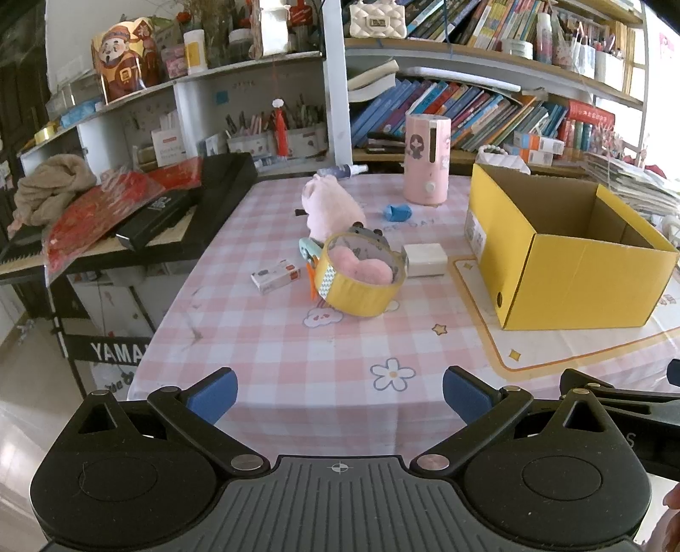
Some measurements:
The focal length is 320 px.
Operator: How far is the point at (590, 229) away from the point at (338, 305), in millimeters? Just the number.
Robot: 456
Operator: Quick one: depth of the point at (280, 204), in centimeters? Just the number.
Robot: 59.0
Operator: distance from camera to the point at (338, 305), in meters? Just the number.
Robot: 0.318
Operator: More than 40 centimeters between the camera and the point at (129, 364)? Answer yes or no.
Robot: yes
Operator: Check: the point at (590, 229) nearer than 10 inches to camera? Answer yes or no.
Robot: no
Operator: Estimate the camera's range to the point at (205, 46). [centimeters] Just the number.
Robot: 56.4
